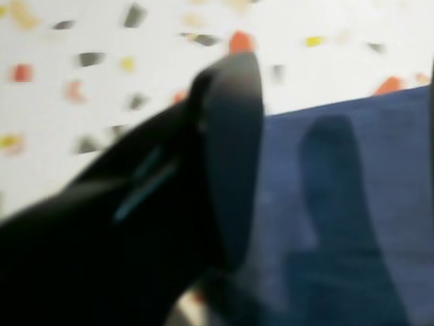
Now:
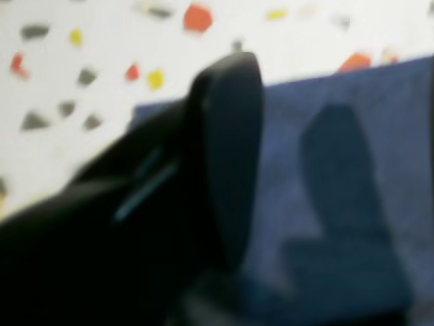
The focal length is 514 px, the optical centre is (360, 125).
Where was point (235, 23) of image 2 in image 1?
[275, 49]
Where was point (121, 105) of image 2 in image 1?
hidden
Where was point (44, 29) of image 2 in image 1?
[99, 57]
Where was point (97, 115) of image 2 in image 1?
hidden
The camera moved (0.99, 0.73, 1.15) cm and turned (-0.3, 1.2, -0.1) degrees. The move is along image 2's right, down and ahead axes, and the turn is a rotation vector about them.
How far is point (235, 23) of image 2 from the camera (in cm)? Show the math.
In image 1: (275, 49)
Lens distortion: small
Corrected for the turn = (275, 49) rotated by (0.3, -1.2, 0.1) degrees = (264, 46)
Shift in x = 264 - 235 = 29 px
Pixels from centre = 264 - 360 = -96 px
Depth = (focal length * move right - pixels from centre * move ahead) / shift = (514 * 0.99 - (-96) * 1.15) / 29 = (508.86 - (-110.4)) / 29 = 619.26 / 29 = 21.4 cm
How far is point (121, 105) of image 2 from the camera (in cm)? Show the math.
In image 1: hidden, so can't triangulate
Estimated depth ~ 19.0 cm
